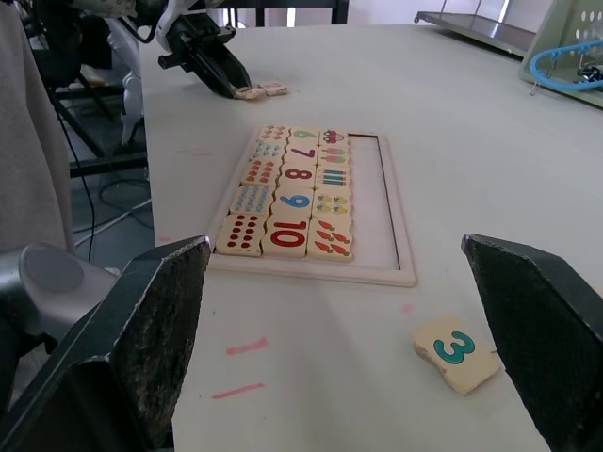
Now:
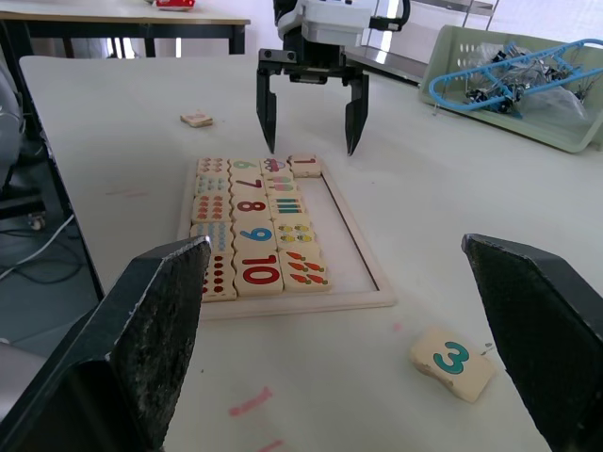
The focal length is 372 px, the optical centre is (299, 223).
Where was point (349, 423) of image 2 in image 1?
[329, 384]
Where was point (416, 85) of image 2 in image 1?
[521, 60]
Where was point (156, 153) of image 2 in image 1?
[228, 118]
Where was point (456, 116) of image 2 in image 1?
[559, 97]
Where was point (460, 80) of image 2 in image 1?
[576, 55]
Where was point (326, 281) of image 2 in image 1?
[348, 252]
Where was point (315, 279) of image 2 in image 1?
[337, 249]
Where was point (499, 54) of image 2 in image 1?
out of view
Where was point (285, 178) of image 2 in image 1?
[339, 150]
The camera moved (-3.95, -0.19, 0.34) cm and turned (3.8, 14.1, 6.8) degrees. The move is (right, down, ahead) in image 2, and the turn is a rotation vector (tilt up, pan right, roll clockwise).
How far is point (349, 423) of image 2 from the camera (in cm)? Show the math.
Match in image 1: (329, 384)
Lens distortion: small
Corrected for the turn = (329, 384) rotated by (-3.8, -14.1, -6.8) degrees = (258, 416)
Shift in x = 258 - 349 = -91 px
Pixels from centre = 258 - 299 = -41 px
Depth = (focal length · move right - pixels from centre · move ahead) / shift = (372 · (-3.95) - (-41) · 0.34) / (-91) = (-1469.4 - (-13.94)) / (-91) = -1455.46 / (-91) = 16.0 cm
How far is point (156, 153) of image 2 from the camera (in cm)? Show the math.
Match in image 1: (228, 118)
Lens distortion: small
Corrected for the turn = (228, 118) rotated by (-3.8, -14.1, -6.8) degrees = (117, 152)
Shift in x = 117 - 156 = -39 px
Pixels from centre = 117 - 299 = -182 px
Depth = (focal length · move right - pixels from centre · move ahead) / shift = (372 · (-3.95) - (-182) · 0.34) / (-39) = (-1469.4 - (-61.88)) / (-39) = -1407.52 / (-39) = 36.1 cm
